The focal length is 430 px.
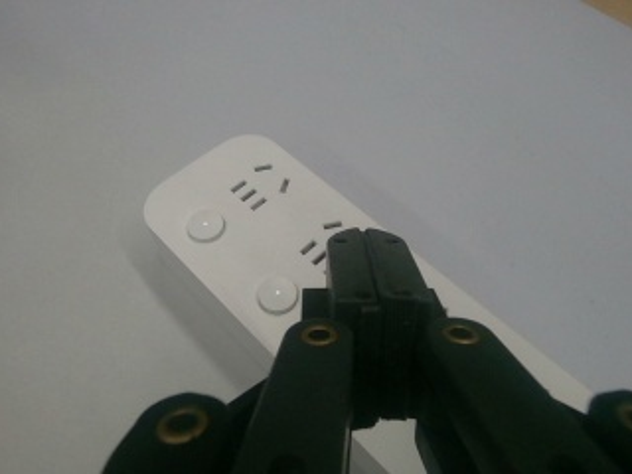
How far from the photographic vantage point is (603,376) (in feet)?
0.590

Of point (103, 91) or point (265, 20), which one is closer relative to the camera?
point (103, 91)

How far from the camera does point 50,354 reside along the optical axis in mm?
173

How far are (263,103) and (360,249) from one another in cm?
18.8

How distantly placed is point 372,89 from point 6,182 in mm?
210

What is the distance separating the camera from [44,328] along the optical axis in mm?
179

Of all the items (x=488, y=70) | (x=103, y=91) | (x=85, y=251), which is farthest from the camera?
(x=488, y=70)

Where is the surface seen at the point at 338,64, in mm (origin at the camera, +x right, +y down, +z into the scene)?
(15, -114, 281)

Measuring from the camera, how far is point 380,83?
272 mm

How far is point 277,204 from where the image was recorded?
18.0 centimetres

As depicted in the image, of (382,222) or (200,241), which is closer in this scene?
(200,241)

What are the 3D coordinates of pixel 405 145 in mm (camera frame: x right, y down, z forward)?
(51, -52, 244)

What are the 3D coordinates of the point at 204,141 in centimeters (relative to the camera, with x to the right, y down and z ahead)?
(-6.2, -5.4, 23.9)

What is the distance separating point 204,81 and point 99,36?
0.286 ft

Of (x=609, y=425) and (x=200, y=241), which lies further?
(x=200, y=241)

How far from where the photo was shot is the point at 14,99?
0.819 ft

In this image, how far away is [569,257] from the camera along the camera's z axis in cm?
21.0

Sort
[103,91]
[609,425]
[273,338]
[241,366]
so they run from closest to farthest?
[609,425], [273,338], [241,366], [103,91]

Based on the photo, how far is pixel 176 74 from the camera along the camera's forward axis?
0.268 meters

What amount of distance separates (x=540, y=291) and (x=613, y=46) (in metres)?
0.221

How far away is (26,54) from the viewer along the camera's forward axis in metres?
0.272

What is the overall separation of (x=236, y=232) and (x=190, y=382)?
63 mm

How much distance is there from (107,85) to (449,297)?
232 mm
